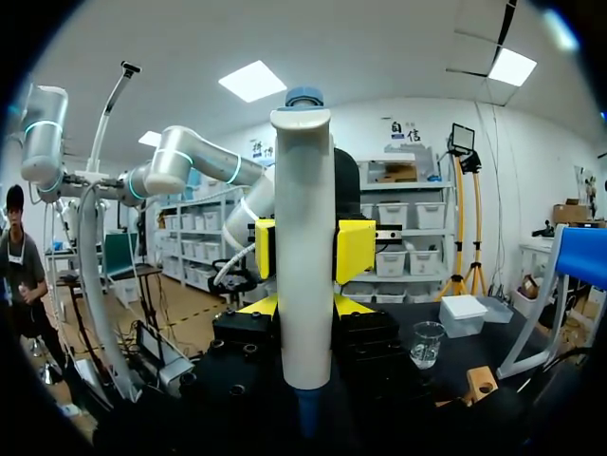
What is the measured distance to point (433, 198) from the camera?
1.877 meters

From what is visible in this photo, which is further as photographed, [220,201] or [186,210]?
[186,210]

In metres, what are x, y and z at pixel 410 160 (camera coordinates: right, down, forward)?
(0.983, -0.589, 1.674)

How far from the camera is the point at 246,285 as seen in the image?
5.702 ft

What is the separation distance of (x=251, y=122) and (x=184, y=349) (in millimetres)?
3145

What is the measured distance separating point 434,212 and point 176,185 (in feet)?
5.920

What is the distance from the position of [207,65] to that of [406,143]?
2.423 metres

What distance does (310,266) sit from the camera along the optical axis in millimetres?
77

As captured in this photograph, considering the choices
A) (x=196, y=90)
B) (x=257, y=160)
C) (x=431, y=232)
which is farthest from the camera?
(x=257, y=160)

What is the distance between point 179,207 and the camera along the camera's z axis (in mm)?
2827

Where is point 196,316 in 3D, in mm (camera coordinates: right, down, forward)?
(-1255, 1077, 1835)

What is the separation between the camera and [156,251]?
3.426m

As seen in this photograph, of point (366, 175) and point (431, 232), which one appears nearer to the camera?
point (431, 232)

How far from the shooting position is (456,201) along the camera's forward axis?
1.367 meters

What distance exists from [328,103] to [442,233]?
2.137 m

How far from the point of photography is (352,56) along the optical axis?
144.6 cm

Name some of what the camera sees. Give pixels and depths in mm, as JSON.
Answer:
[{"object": "blue plunger", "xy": [305, 247], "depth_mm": 76}]

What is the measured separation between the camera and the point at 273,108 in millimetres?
2518
